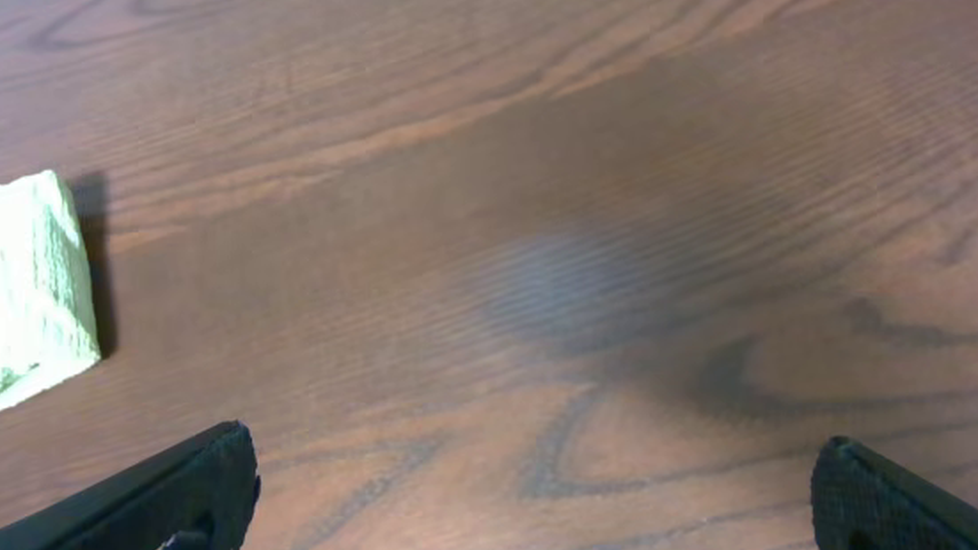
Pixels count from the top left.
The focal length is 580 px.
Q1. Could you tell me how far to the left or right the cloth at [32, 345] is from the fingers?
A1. left by 27.8 centimeters

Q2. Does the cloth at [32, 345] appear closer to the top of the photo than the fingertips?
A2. yes

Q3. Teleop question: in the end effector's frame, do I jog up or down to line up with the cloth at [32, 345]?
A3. down

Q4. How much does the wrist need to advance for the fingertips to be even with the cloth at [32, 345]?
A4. about 19.6 centimeters

